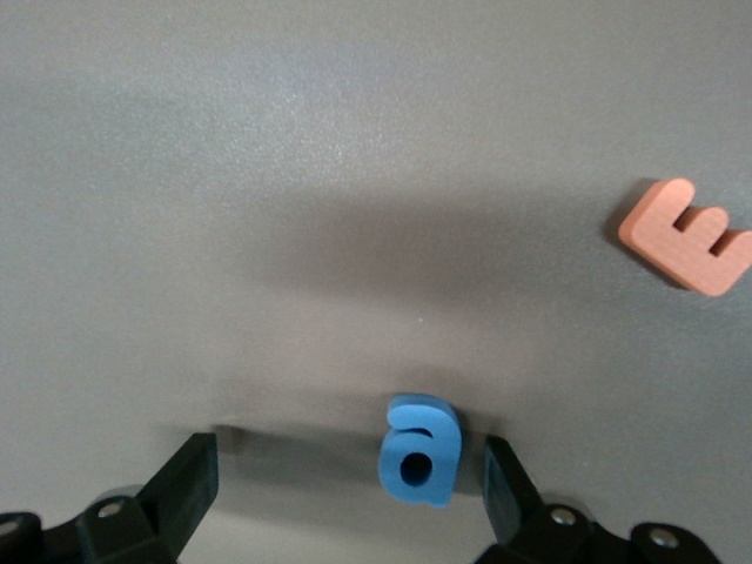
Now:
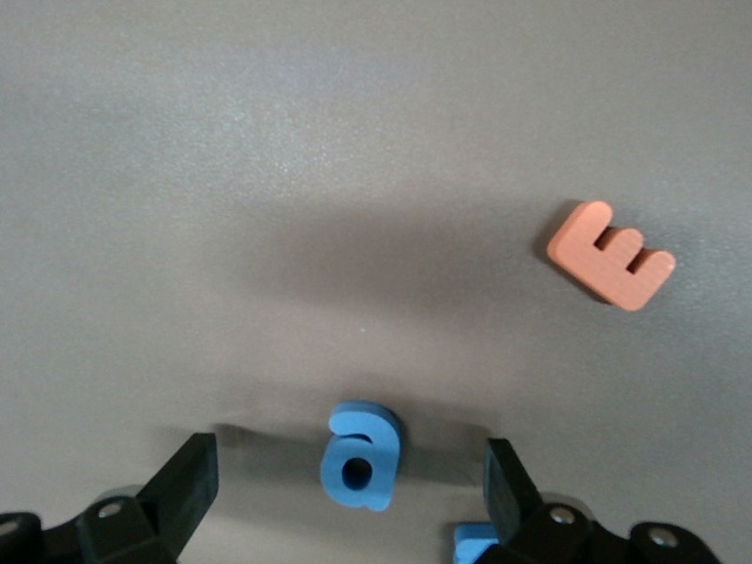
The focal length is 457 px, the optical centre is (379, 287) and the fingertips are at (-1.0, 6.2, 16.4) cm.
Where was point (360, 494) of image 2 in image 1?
[419, 490]
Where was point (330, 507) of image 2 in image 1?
[379, 504]
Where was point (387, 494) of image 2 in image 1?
[447, 490]
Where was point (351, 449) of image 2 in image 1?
[411, 443]
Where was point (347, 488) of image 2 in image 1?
[406, 484]
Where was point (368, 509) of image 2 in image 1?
[427, 506]
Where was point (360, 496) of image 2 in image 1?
[419, 492]
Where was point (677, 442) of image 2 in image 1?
out of view
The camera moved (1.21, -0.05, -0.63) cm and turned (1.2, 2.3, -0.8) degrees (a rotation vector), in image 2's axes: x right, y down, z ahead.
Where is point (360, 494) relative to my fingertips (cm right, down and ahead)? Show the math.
In image 1: (419, 490)
Lens distortion: small
With the camera's turn undone = (419, 490) rotated by (-1.2, -2.3, 0.8) degrees = (398, 501)
Shift in x = 398 - 360 = 38 px
Pixels from centre = 398 - 379 = 19 px
Depth = (focal length * move right - pixels from centre * move ahead) / shift = (457 * 1.21 - 19 * (-0.63)) / 38 = (552.97 - (-11.97)) / 38 = 564.94 / 38 = 14.9 cm
Right of the camera = (x - centre x) * depth / focal length = (360 - 379) * 14.9 / 457 = -0.6 cm
Down from the camera = (y - centre y) * depth / focal length = (494 - 287) * 14.9 / 457 = 6.7 cm
Offset = (right, down, depth) - fingertips = (-0.6, 6.7, 14.9) - (-1.0, 6.2, 16.4) = (0.4, 0.5, -1.5) cm
Between the fingers? yes
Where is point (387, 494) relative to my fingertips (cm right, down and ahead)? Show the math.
In image 1: (447, 490)
Lens distortion: small
With the camera's turn undone = (447, 490) rotated by (-1.2, -2.3, 0.8) degrees = (426, 501)
Shift in x = 426 - 387 = 39 px
Pixels from centre = 426 - 379 = 47 px
Depth = (focal length * move right - pixels from centre * move ahead) / shift = (457 * 1.21 - 47 * (-0.63)) / 39 = (552.97 - (-29.61)) / 39 = 582.58 / 39 = 14.9 cm
Right of the camera = (x - centre x) * depth / focal length = (387 - 379) * 14.9 / 457 = 0.3 cm
Down from the camera = (y - centre y) * depth / focal length = (494 - 287) * 14.9 / 457 = 6.7 cm
Offset = (right, down, depth) - fingertips = (0.3, 6.7, 14.9) - (-1.0, 6.2, 16.4) = (1.3, 0.5, -1.5) cm
Between the fingers? yes
